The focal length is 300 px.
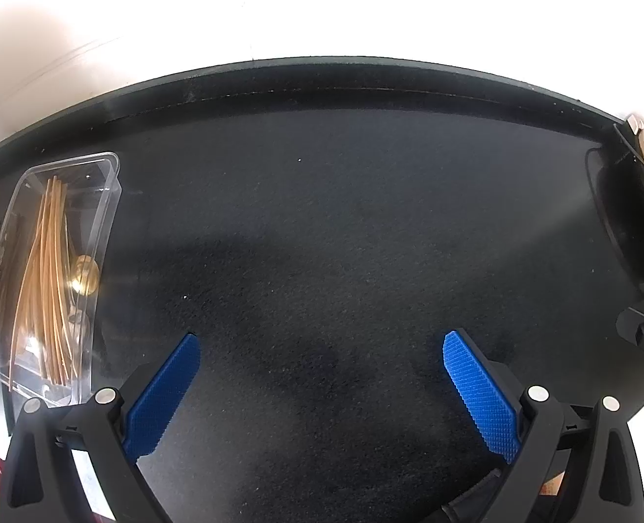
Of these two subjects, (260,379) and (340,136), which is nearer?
(260,379)

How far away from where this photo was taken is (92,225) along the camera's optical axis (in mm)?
265

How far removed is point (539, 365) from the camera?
237 mm

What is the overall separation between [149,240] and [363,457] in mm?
278

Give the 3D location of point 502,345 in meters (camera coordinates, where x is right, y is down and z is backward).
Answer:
(0.172, 0.081, -0.244)

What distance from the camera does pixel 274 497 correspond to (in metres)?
0.20

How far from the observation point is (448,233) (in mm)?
279

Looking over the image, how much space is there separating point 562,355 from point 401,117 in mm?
333

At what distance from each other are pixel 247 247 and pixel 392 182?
0.16 meters

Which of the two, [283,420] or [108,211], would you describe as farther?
[108,211]

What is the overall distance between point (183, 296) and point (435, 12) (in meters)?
0.41

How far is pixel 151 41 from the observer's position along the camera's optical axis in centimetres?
24.2

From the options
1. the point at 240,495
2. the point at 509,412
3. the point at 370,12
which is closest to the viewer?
the point at 509,412

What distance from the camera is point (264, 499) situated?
19.4 cm

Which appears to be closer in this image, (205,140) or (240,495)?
(240,495)

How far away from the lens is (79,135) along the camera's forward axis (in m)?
0.31

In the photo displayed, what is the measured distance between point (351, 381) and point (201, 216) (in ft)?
0.67

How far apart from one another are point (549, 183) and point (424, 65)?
0.751ft

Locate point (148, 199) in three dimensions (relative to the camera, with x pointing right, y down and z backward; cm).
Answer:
(-18.4, -6.5, -28.0)

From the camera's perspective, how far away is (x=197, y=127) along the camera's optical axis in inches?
12.32

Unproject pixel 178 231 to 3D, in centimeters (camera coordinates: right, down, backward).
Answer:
(-13.8, -2.9, -26.9)

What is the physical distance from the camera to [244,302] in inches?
9.87

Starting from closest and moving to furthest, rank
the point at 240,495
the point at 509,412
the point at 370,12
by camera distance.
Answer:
the point at 509,412
the point at 240,495
the point at 370,12
